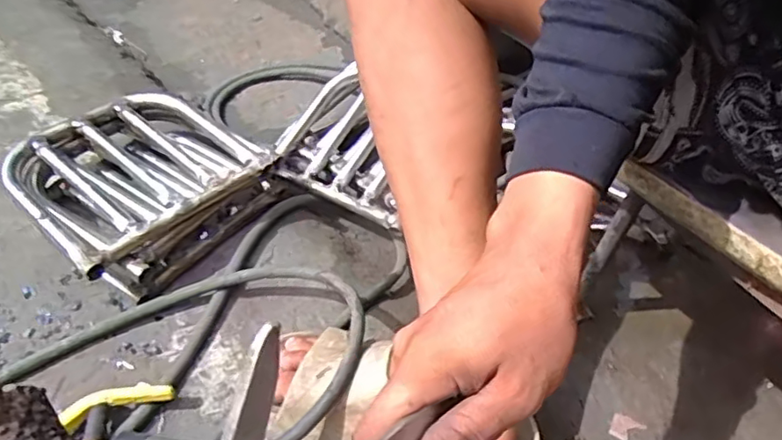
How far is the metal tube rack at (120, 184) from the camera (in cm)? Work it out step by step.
Edge pixels: (81, 274), (250, 141)
Actual span ≈ 27.7 cm
Span in the image = √((250 − 81)² + (274 − 141)²) = 215 px
Focal length ≈ 590 px
Distance from the camera = focal length × actual span / span in the image = 590 × 27.7 / 215 = 76.0 cm
